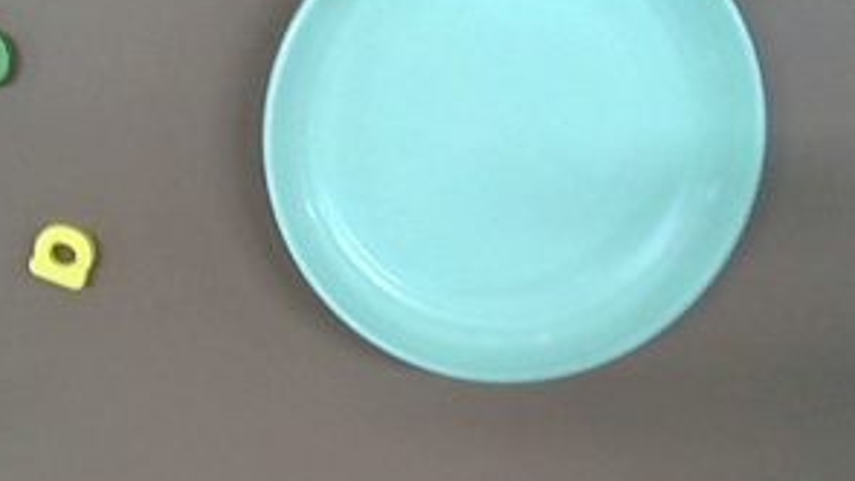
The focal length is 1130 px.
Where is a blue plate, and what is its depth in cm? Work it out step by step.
Pixel: (517, 111)
Edges: (265, 131), (763, 131)
Span in the image = 763 − 265 = 498 px
Actual span ≈ 19.6 cm
Depth = focal length × actual span / span in the image = 1130 × 19.6 / 498 = 44.5 cm
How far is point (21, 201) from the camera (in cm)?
47.4
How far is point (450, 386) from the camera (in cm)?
50.0
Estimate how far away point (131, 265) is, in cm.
48.3
